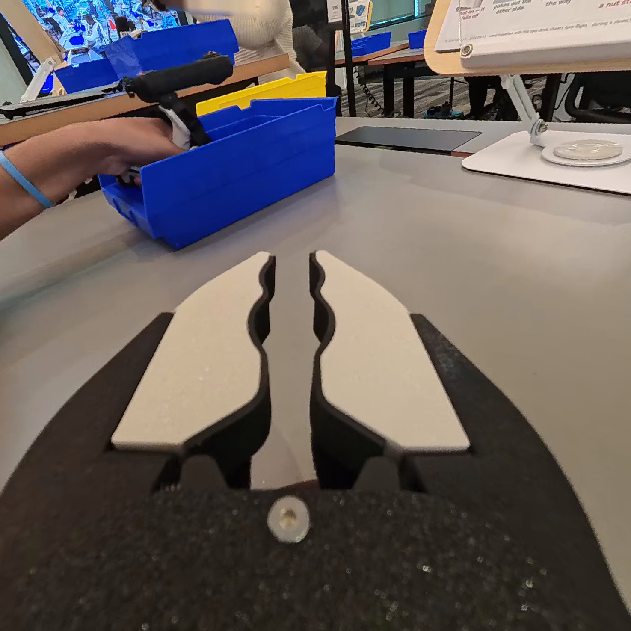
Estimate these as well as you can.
Relative to the camera, the spot at pixel [225, 299] sits at a depth of 9.8 cm.
Relative to the camera, the spot at pixel [538, 187] sits at a depth of 37.6 cm.
Relative to the camera, the spot at pixel [362, 355] sits at a depth of 8.4 cm.
Relative to the camera, the spot at pixel [42, 55] sits at a depth of 96.1 cm.
Relative to the camera, the spot at pixel [329, 382] sits at a depth of 7.7 cm.
Relative to the camera, the spot at pixel [107, 333] sits at a depth of 29.0 cm.
The distance separating the spot at pixel [10, 51] and the spot at pixel [329, 382] is roughly 445.1 cm.
